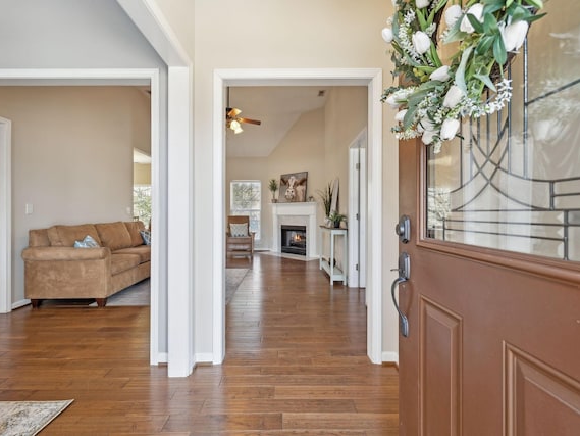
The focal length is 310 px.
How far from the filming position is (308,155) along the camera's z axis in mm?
7698

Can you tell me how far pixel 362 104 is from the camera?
387 centimetres

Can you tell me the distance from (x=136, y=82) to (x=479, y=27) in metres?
2.38

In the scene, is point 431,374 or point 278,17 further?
point 278,17

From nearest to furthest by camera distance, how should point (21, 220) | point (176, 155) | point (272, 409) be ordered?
1. point (272, 409)
2. point (176, 155)
3. point (21, 220)

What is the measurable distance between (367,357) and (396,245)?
2.85 feet

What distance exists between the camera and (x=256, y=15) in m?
2.23

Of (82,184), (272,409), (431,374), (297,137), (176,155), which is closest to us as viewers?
(431,374)

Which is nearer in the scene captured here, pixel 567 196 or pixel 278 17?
pixel 567 196

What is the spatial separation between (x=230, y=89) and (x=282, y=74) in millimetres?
4012

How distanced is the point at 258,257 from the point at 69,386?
5.64m

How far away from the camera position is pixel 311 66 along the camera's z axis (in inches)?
87.8

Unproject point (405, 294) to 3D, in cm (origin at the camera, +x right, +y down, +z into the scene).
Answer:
(40, 26, 107)

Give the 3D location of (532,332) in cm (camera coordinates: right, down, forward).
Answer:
(44, 21, 57)

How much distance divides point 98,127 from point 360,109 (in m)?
4.00

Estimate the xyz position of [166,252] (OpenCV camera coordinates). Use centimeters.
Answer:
(-90, 25, 221)

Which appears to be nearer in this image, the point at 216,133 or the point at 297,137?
the point at 216,133

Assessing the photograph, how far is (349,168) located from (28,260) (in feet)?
13.8

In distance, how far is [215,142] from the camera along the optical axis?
2209 mm

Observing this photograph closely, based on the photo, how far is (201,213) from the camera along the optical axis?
7.28 feet

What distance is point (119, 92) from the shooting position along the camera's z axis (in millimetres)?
5179

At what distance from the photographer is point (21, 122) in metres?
3.63

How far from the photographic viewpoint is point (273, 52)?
2.23 meters
